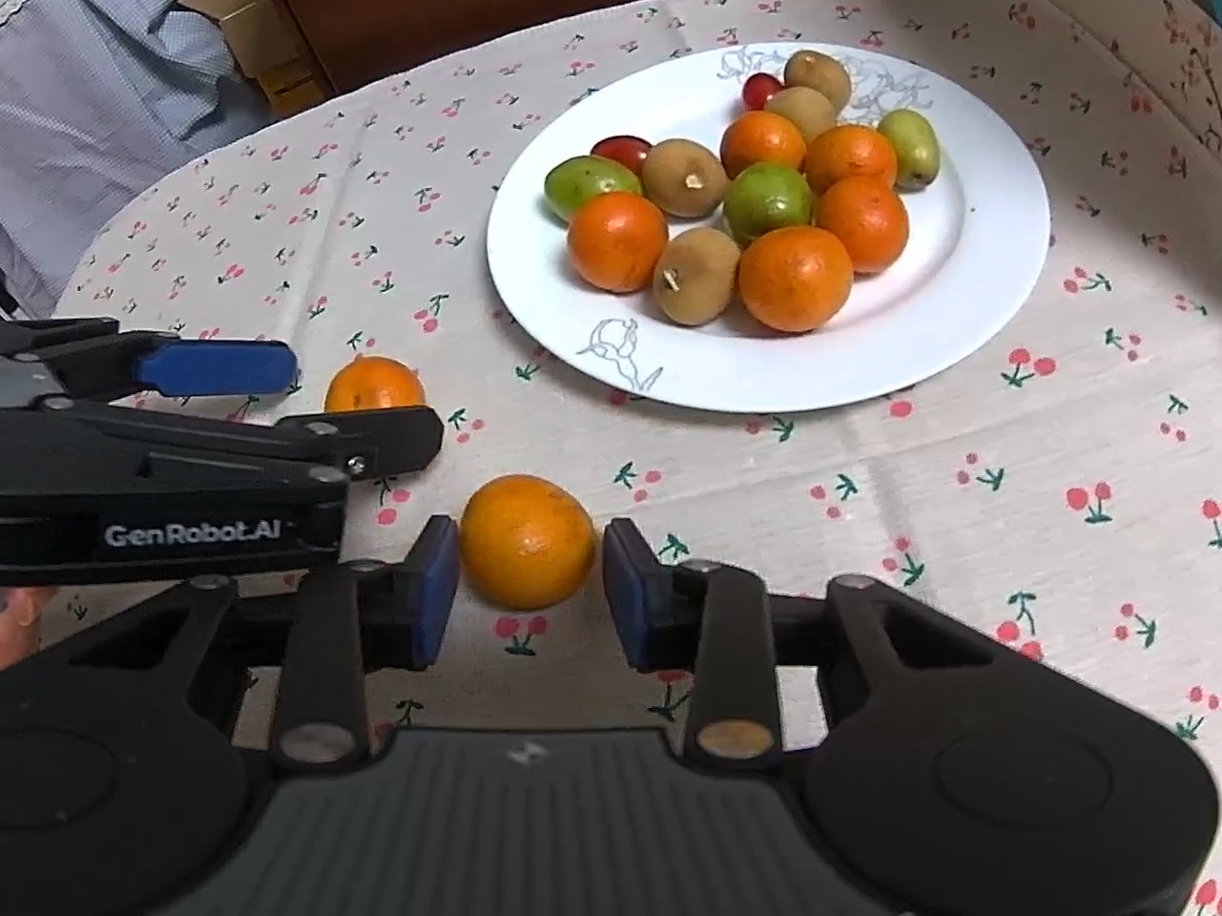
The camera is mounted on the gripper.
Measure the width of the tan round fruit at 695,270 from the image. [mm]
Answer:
roughly 23 mm
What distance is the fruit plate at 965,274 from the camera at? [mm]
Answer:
roughly 183 mm
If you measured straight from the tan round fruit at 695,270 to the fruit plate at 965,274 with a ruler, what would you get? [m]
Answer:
roughly 0.085 m
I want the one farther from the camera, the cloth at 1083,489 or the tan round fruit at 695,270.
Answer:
the tan round fruit
